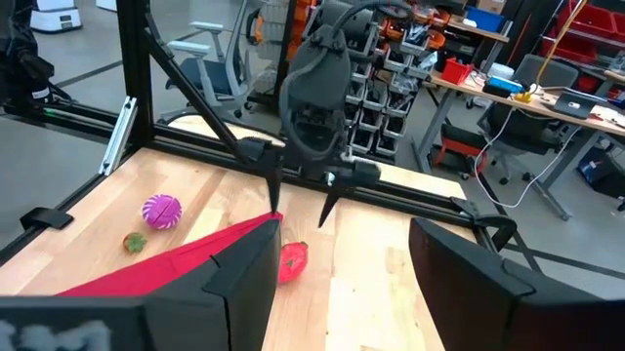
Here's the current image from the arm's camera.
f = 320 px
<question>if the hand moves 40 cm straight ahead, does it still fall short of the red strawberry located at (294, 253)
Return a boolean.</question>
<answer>False</answer>
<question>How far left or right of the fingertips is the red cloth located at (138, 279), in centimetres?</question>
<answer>24.4 to the left</answer>
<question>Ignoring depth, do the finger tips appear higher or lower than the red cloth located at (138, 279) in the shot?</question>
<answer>Higher</answer>
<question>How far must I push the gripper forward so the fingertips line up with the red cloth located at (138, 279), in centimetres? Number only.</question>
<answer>24.4</answer>
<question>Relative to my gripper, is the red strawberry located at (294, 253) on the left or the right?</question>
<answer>left</answer>
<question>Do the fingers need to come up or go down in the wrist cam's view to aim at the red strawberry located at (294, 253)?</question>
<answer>down</answer>
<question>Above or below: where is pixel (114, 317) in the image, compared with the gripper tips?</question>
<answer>Below</answer>
